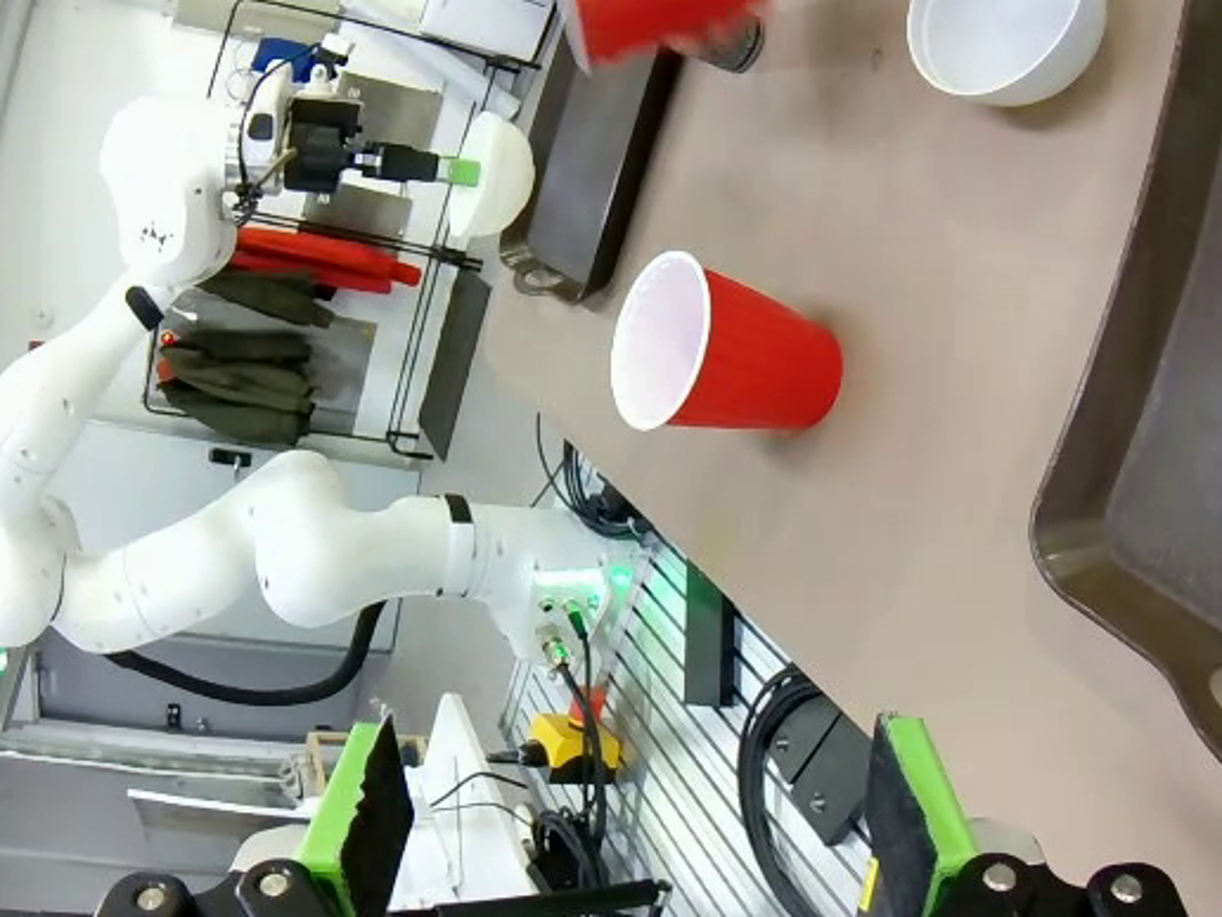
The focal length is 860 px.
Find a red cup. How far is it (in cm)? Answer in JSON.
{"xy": [725, 347], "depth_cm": 42.4}
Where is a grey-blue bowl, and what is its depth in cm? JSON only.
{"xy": [1005, 3], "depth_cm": 37.1}
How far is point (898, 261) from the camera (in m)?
0.445
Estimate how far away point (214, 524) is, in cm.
82.9
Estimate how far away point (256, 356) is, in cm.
364.8
